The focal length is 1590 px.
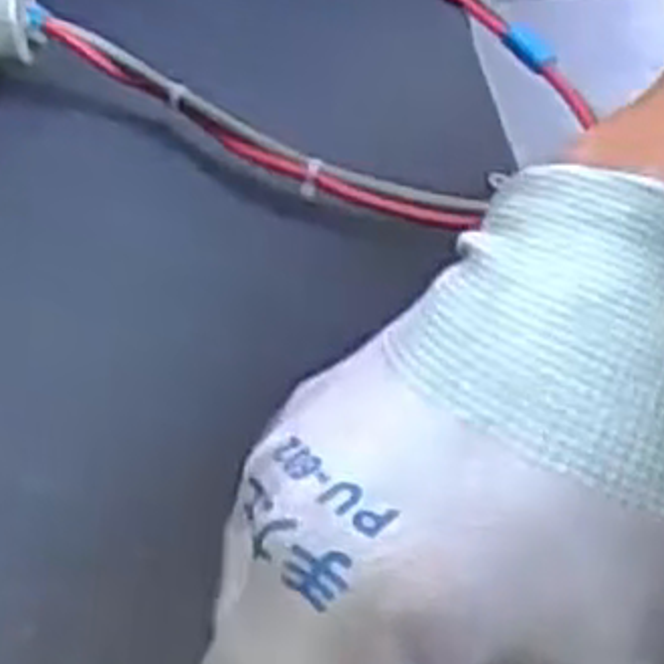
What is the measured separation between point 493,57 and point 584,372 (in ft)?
1.070

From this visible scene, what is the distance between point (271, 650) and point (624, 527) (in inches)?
2.53

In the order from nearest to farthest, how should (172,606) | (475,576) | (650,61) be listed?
1. (475,576)
2. (172,606)
3. (650,61)

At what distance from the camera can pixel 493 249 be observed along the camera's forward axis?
0.973 feet

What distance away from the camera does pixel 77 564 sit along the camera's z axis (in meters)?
0.433

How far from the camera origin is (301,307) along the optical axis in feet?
1.584

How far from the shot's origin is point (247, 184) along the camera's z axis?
0.527 meters

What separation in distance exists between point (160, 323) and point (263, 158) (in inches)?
2.64

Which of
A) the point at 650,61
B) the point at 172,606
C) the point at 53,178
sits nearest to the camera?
the point at 172,606

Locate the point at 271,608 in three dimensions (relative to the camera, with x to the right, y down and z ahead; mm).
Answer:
(-10, 48, 277)

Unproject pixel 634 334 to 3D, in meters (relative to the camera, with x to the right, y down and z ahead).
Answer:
(0.052, 0.000, 0.270)

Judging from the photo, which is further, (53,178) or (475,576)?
(53,178)

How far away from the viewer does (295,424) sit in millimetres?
297

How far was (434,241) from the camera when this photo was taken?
498mm

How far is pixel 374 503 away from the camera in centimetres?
26.8

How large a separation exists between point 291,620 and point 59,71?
0.337 m

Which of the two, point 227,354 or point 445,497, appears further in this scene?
point 227,354

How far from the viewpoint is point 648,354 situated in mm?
269

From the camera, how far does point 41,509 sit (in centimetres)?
44.6

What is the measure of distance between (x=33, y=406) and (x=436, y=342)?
0.214 metres

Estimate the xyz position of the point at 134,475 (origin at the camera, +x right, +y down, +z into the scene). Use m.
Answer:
(-0.056, 0.040, 0.451)

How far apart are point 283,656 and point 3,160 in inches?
11.87

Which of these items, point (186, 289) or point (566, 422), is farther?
point (186, 289)
